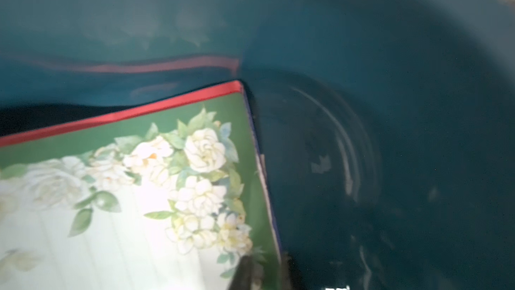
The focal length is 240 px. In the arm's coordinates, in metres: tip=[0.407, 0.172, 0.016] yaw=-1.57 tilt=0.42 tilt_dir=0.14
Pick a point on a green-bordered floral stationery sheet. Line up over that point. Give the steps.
Green-bordered floral stationery sheet: at (101, 226)
Going straight down, the gripper lands at: (270, 267)
Error right in the picture ~ -0.068 m
Error up in the picture ~ 0.015 m
Picture right, in the arm's axes = (cos(yaw), sin(yaw)) = (cos(-1.57), sin(-1.57)) = (0.001, -1.000)
Picture up, in the arm's axes = (-sin(yaw), cos(yaw)) = (1.000, 0.001)
Move = error right * picture right + error up * picture up = -0.068 * (0.001, -1.000) + 0.015 * (1.000, 0.001) = (0.015, 0.068) m
New position = tip + move = (0.407, 0.172) + (0.015, 0.068) = (0.422, 0.240) m
Distance to move = sqrt(0.015**2 + 0.068**2) = 0.070 m
Lined up already (within 0.02 m)? 0.070 >= 0.02, so no
